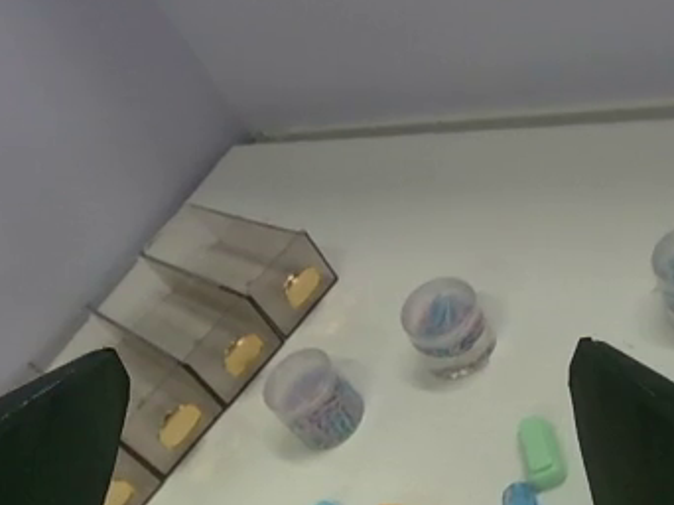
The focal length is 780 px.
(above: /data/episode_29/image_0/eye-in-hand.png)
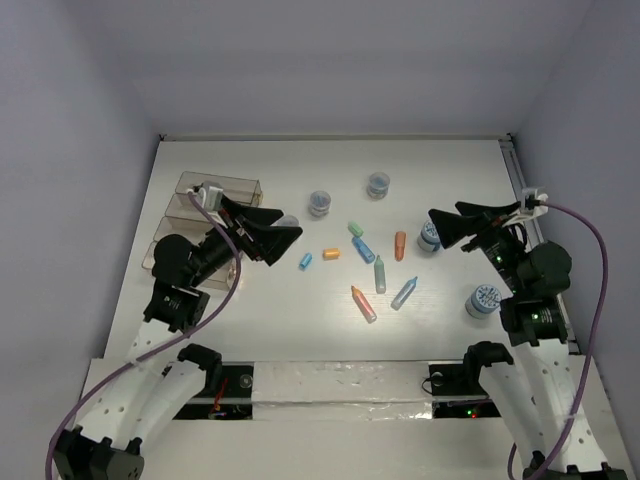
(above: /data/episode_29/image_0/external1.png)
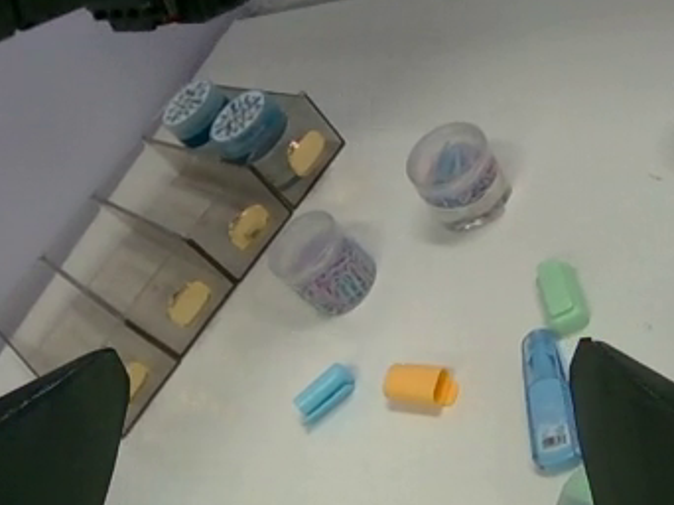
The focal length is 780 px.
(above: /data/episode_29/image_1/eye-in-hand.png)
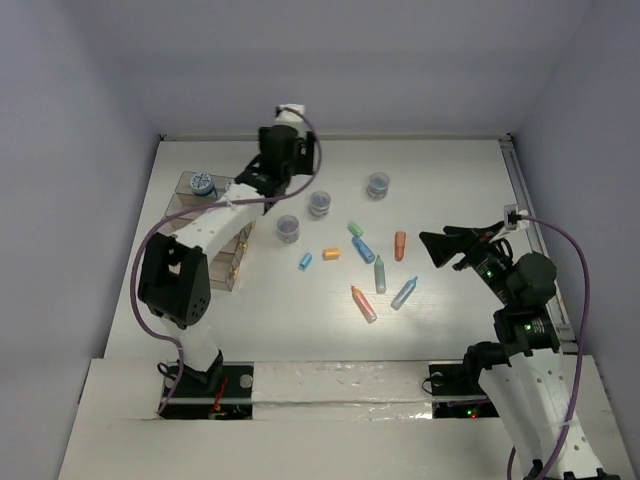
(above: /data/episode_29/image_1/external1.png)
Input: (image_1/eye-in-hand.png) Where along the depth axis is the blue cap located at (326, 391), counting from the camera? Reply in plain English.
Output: Looks like 50.7cm.
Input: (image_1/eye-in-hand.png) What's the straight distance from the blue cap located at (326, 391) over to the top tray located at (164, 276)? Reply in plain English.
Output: 22.2cm
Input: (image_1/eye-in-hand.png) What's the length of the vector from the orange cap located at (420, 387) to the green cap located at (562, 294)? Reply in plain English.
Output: Straight line: 9.9cm.
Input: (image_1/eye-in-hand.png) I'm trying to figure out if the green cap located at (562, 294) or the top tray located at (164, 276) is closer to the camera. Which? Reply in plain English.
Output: The green cap is nearer the lens.
